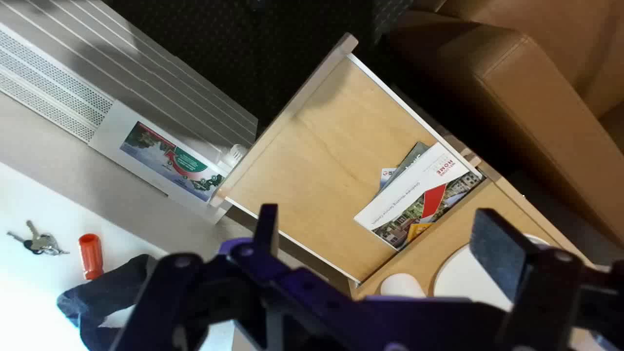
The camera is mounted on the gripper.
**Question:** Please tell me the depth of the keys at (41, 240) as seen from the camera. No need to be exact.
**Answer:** Approximately 59cm.

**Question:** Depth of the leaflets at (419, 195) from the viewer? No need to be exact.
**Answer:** Its depth is about 71cm.

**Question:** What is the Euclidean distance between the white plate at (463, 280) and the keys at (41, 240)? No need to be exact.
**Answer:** approx 80cm

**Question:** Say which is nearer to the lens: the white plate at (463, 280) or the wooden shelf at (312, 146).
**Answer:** The wooden shelf is closest.

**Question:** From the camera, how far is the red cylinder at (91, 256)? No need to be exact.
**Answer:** It's roughly 59cm from the lens.

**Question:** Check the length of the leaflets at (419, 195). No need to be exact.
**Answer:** It's about 22cm long.

